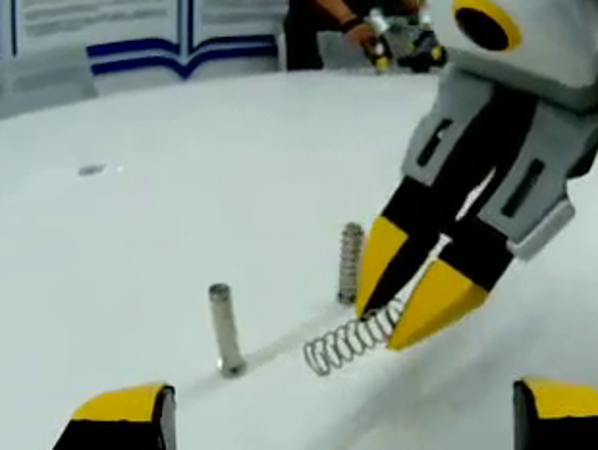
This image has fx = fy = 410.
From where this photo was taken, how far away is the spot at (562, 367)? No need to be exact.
21 cm.
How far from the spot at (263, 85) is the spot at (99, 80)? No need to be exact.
137 cm.
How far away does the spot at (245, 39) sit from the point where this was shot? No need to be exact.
237 cm.
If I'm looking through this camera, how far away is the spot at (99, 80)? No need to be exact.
193 cm.
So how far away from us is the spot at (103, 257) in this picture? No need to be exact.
32 cm.
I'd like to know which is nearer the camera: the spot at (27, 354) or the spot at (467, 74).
The spot at (467, 74).
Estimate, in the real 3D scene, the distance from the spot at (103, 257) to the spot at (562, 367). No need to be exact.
36 cm.
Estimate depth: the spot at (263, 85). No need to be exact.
106 cm.
